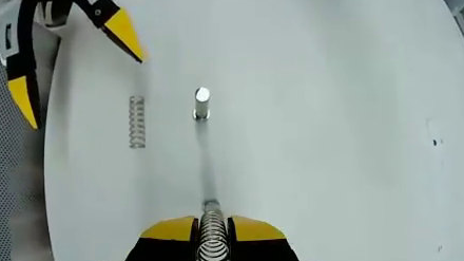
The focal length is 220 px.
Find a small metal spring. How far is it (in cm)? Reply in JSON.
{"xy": [136, 103], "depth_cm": 22.9}
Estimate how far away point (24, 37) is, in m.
0.138
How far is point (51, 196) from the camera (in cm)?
19.9
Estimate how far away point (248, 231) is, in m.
0.091
